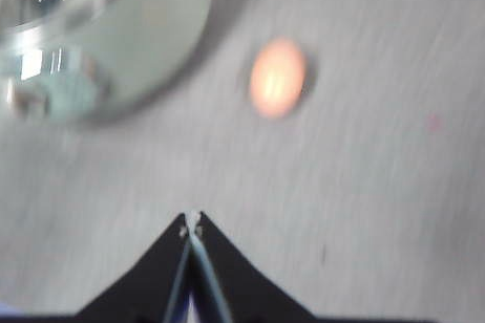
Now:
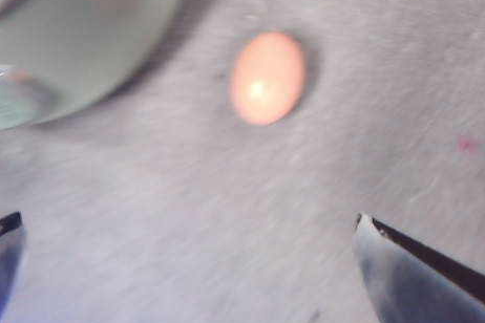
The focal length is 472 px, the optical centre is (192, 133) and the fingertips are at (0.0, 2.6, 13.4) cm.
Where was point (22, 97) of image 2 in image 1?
[91, 80]
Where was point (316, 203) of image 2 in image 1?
[320, 169]
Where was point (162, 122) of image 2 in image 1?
[193, 113]
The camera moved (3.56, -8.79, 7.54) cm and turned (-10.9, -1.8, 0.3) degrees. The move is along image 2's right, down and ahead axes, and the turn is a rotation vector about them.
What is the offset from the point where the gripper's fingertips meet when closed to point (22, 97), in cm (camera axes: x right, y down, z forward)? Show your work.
Same point in image 1: (91, 80)
Lens distortion: small
Corrected for the turn = (91, 80) rotated by (10.9, 1.8, -0.3) degrees = (102, -13)
Parallax in y = -13 - 97 = -110 px
Pixels from centre = -13 - 133 = -146 px
Depth = (focal length * move down - pixels from centre * move ahead) / parallax = (472 * (-8.79) - (-146) * 7.54) / (-110) = (-4148.88 - (-1100.84)) / (-110) = -3048.04 / (-110) = 27.7 cm
Right of the camera = (x - centre x) * depth / focal length = (22 - 192) * 27.7 / 472 = -10.0 cm
Down from the camera = (y - centre y) * depth / focal length = (97 - 133) * 27.7 / 472 = -2.1 cm
Offset = (right, down, depth) - fingertips = (-10.0, -2.1, 27.7) - (0.0, 2.6, 13.4) = (-10.0, -4.7, 14.3) cm
Between the fingers? no
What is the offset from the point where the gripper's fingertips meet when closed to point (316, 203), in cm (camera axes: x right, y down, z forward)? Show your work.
Same point in image 1: (320, 169)
Lens distortion: small
Corrected for the turn = (320, 169) rotated by (10.9, 1.8, -0.3) degrees = (337, 78)
Parallax in y = 78 - 203 = -125 px
Pixels from centre = 78 - 133 = -55 px
Depth = (focal length * move down - pixels from centre * move ahead) / parallax = (472 * (-8.79) - (-55) * 7.54) / (-125) = (-4148.88 - (-414.7)) / (-125) = -3734.18 / (-125) = 29.9 cm
Right of the camera = (x - centre x) * depth / focal length = (316 - 192) * 29.9 / 472 = 7.9 cm
Down from the camera = (y - centre y) * depth / focal length = (203 - 133) * 29.9 / 472 = 4.4 cm
Offset = (right, down, depth) - fingertips = (7.9, 4.4, 29.9) - (0.0, 2.6, 13.4) = (7.9, 1.8, 16.5) cm
Between the fingers? no
